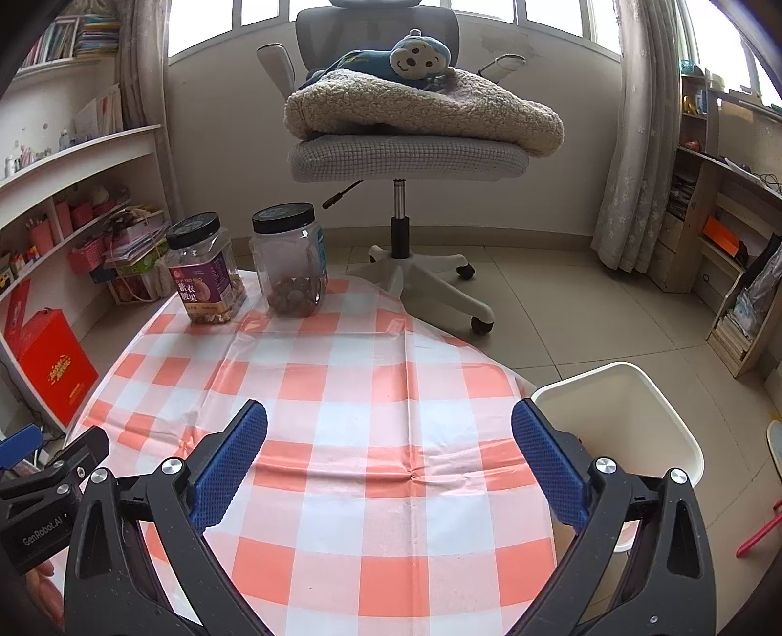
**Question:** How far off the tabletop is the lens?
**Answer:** 267 mm

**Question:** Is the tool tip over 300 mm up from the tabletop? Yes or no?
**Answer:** no

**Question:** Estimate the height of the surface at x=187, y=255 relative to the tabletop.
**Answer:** 129 mm

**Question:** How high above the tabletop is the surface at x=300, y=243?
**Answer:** 117 mm

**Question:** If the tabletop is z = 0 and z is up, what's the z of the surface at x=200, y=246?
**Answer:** 136 mm

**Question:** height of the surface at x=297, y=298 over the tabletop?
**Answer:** 30 mm

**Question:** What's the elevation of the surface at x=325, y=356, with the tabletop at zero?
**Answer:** 0 mm

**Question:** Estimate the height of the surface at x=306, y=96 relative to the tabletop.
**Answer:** 331 mm

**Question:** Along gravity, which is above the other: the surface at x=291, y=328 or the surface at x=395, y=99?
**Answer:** the surface at x=395, y=99

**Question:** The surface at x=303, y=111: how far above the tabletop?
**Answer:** 303 mm

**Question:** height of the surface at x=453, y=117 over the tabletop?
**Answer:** 281 mm

